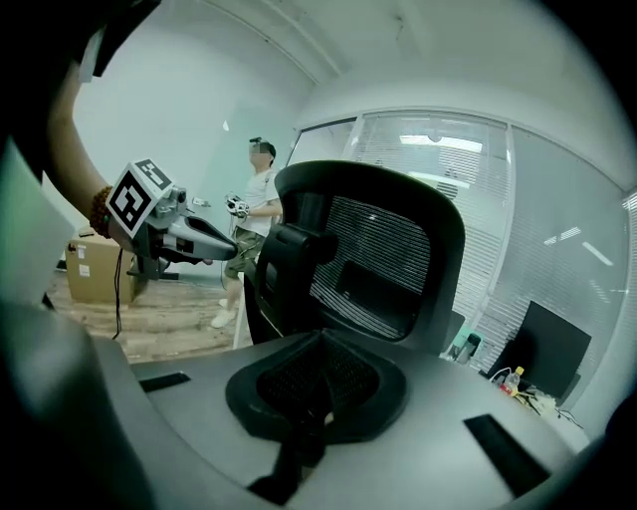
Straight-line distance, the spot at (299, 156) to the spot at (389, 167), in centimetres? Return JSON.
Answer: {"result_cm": 137}
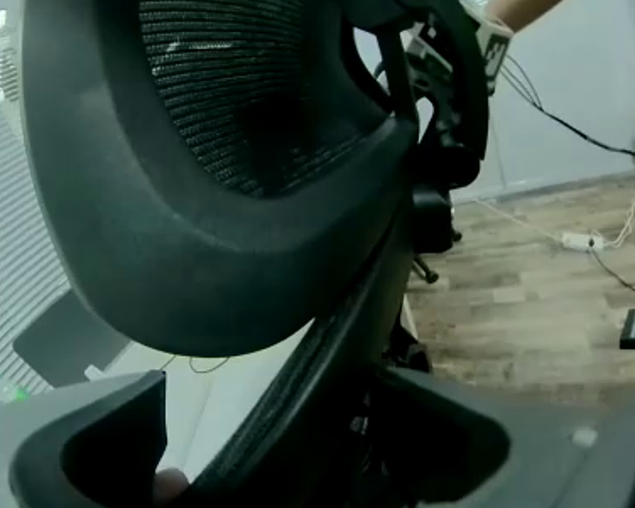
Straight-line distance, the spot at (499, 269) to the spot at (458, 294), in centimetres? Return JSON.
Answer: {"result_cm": 28}
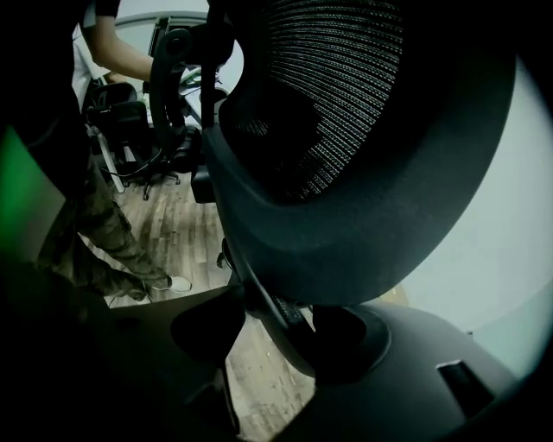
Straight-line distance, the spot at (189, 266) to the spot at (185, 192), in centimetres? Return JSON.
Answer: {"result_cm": 88}
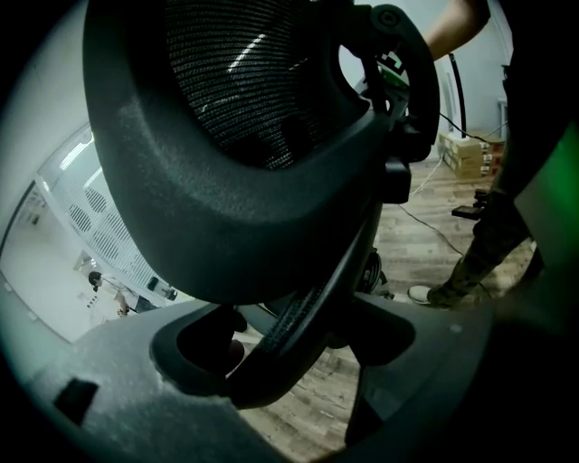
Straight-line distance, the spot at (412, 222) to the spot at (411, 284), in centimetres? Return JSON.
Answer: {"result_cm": 56}
